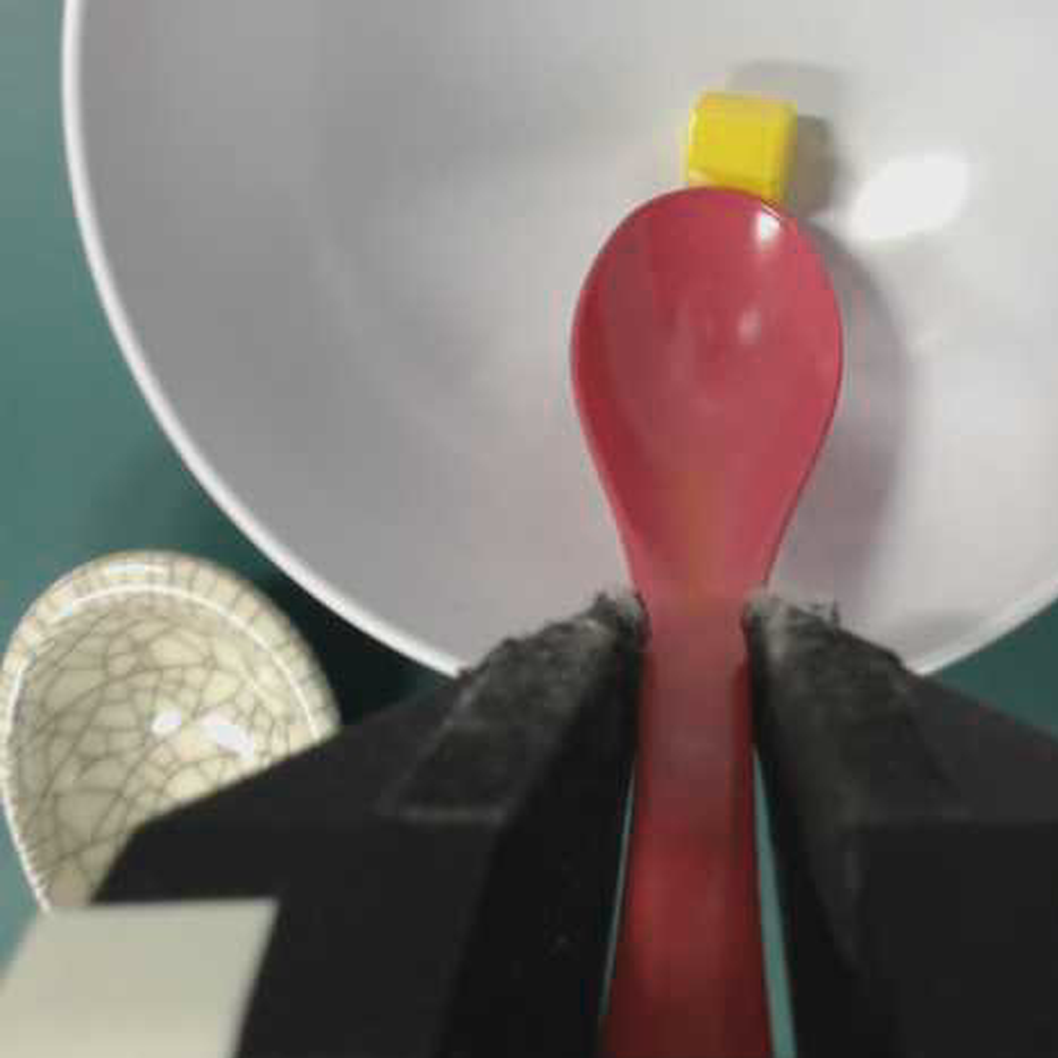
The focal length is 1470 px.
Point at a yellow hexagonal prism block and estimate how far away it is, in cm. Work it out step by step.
Location: (741, 148)
Endpoints: (689, 134), (793, 157)
Size in the image = sqrt((793 - 689)^2 + (157 - 134)^2) = 107 px
Real size: about 1.5 cm
Depth = focal length * real size / size in the image = 1470 * 1.5 / 107 = 20.6 cm
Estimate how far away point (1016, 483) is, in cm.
19.5
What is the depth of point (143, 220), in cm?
18.5
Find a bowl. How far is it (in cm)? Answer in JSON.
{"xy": [293, 340], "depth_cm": 20.1}
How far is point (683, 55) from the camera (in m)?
0.22
